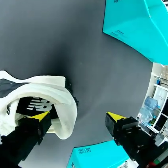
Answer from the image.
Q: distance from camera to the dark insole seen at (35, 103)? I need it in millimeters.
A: 141 millimeters
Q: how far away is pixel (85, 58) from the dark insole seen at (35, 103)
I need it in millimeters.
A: 151 millimeters
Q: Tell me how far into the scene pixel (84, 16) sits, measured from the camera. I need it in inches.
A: 6.3 inches
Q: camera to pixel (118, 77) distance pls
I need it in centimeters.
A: 23.8 centimeters
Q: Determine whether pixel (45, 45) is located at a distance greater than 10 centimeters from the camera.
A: Yes
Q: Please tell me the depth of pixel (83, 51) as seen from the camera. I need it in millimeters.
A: 184 millimeters
